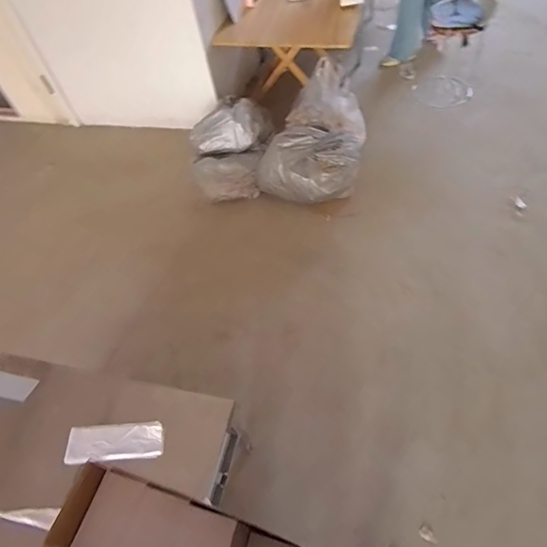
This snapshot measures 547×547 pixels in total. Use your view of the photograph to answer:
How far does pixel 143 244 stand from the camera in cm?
244.6

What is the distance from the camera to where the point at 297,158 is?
2040 millimetres

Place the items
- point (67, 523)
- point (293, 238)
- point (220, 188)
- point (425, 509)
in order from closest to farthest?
point (67, 523)
point (425, 509)
point (293, 238)
point (220, 188)

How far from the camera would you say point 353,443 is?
1.532 meters

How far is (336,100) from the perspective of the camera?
2.219 meters

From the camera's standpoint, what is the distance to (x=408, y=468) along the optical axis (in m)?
1.467

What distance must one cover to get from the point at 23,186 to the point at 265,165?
58.30 inches

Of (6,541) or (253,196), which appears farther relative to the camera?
(253,196)

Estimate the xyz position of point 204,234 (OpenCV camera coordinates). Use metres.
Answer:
(-0.417, -0.237, 2.366)

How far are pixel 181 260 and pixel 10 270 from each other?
0.964 m

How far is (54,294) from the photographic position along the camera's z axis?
7.618 ft

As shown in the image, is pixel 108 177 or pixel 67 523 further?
pixel 108 177

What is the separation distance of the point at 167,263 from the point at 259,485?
4.839 feet

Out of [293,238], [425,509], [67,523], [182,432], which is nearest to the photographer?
[67,523]

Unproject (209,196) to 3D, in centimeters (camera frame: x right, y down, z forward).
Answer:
(-38.0, -45.7, 233.4)

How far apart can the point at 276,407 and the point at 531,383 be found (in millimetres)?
1631

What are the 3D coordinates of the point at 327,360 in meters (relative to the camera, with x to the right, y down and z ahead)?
(0.237, 0.382, 1.717)

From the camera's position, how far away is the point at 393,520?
1.378m

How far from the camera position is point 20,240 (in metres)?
2.277

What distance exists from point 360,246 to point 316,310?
1.238 ft

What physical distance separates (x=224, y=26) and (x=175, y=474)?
2571 millimetres

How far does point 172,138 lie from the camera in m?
2.494
